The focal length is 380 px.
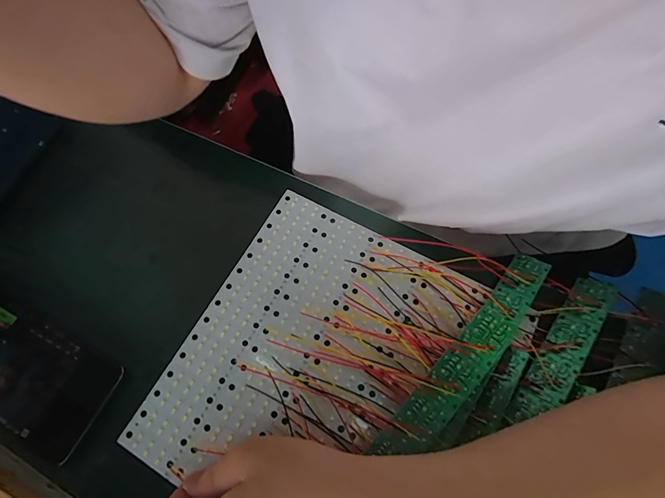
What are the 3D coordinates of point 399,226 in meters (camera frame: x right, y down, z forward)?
(0.058, -0.020, 0.348)

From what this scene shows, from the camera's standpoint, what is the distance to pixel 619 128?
215 mm

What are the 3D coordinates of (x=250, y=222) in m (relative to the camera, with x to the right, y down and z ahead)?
(-0.074, -0.024, 0.331)

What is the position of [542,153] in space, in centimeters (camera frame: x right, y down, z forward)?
(12.4, -5.7, 24.3)

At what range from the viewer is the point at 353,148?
32.3 cm

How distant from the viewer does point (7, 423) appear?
0.24m

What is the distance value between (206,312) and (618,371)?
0.30 m

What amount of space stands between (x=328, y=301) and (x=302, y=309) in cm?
2.2

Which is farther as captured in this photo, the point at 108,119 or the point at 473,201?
the point at 473,201

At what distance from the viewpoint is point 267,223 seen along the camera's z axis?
332 millimetres

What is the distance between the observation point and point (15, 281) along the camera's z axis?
0.950 ft

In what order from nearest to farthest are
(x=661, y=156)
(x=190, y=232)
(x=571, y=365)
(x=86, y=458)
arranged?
(x=661, y=156) → (x=86, y=458) → (x=571, y=365) → (x=190, y=232)

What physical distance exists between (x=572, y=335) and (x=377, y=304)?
0.462 feet

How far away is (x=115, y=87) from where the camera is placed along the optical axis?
239mm

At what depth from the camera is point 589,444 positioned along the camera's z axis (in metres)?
0.20

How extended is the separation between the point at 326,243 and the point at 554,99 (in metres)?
0.18

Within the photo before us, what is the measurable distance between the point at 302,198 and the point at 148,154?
15.5 cm

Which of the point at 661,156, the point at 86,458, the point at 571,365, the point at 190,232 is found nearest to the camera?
the point at 661,156

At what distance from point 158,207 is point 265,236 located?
0.335 feet

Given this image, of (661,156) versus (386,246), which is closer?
(661,156)

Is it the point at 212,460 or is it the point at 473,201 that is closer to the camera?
the point at 212,460

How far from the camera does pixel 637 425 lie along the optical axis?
207mm

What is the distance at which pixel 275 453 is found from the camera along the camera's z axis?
0.21m
